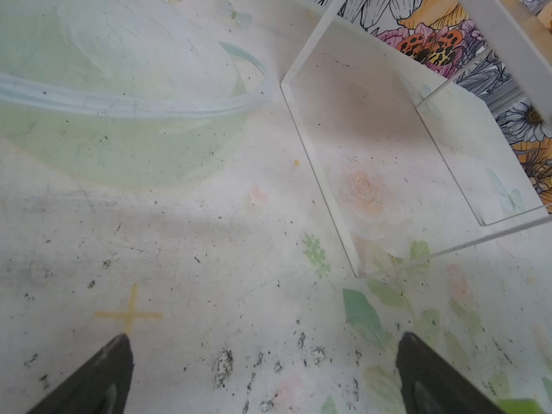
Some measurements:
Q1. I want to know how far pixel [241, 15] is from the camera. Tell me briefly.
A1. It's 311 mm away.

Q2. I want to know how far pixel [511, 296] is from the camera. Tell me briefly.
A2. It's 369 mm away.

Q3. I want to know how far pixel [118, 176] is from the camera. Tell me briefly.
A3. It's 169 mm away.

